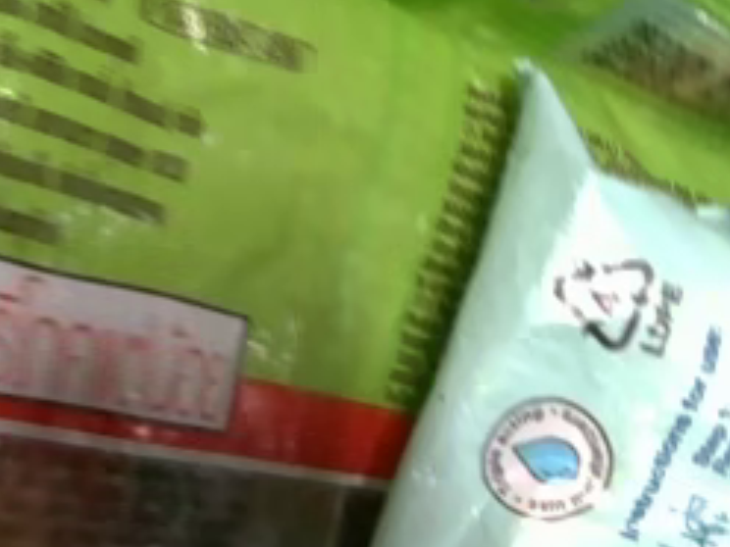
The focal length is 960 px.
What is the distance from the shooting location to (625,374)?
0.284 ft

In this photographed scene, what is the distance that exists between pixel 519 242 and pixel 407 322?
1.4 centimetres

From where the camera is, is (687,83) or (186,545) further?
(687,83)

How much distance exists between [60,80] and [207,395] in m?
0.031

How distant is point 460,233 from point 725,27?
0.037 m

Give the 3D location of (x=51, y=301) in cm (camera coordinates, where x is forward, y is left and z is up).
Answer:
(7.6, 2.6, -0.2)

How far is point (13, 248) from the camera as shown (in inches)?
2.88

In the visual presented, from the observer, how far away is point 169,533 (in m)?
0.084

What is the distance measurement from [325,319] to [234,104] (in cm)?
2.2

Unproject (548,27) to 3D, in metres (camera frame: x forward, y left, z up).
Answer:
(0.106, -0.019, 0.026)

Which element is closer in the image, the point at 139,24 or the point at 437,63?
the point at 139,24

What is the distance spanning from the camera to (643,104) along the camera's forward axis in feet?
0.391

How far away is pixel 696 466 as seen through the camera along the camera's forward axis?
8.8 centimetres

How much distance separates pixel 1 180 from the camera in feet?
0.235

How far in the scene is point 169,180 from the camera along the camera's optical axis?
0.081 meters

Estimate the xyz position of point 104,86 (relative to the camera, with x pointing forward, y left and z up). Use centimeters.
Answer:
(7.7, 2.1, 1.5)

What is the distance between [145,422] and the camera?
8.2 cm

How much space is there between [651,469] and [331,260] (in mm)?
33

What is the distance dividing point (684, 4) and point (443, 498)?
0.184 feet

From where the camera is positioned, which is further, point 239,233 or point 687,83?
point 687,83

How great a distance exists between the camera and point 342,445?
94 mm
